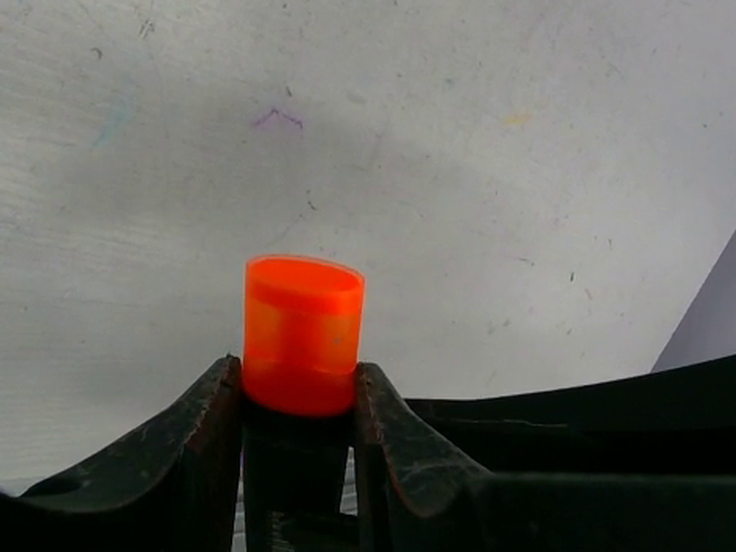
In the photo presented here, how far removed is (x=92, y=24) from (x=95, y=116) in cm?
3.1

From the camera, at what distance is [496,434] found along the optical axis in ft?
0.518

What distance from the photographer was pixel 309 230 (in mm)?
306

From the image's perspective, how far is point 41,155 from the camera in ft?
0.695

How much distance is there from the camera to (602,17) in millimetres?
374

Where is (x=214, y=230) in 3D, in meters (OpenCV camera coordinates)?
(-0.069, -0.020, 0.271)

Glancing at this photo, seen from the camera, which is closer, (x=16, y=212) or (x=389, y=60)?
(x=16, y=212)

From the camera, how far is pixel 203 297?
283 millimetres

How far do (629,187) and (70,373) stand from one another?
1.362 feet

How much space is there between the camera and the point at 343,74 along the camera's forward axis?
27.8 centimetres

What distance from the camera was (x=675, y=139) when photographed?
1.630ft

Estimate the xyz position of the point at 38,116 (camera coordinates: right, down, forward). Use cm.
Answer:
(-11.4, -5.6, 20.6)

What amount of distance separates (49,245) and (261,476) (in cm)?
14.1

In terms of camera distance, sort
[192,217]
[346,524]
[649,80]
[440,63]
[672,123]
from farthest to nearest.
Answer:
1. [672,123]
2. [649,80]
3. [440,63]
4. [192,217]
5. [346,524]

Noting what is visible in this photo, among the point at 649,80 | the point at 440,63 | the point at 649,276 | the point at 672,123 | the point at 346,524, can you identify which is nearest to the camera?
the point at 346,524

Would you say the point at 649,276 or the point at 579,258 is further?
the point at 649,276

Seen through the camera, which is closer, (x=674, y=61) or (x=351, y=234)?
(x=351, y=234)

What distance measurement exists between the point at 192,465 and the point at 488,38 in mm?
297

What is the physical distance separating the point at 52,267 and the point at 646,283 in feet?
1.719

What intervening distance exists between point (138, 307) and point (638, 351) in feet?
1.819

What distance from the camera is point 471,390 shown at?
48.1 cm

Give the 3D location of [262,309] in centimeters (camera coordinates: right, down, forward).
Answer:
(-2.2, 0.7, 12.7)

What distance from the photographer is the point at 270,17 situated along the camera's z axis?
0.244m
